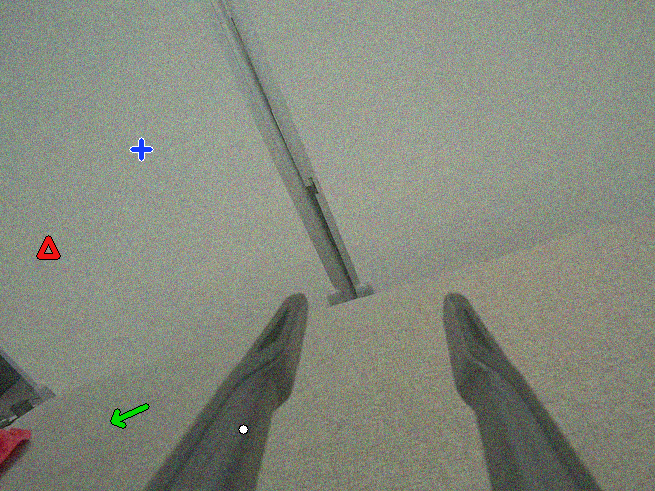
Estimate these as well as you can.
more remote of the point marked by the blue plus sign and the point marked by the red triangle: The point marked by the red triangle
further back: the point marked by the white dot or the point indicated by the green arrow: The point indicated by the green arrow
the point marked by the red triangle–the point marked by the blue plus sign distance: 370 mm
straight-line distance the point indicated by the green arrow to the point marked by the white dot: 460 mm
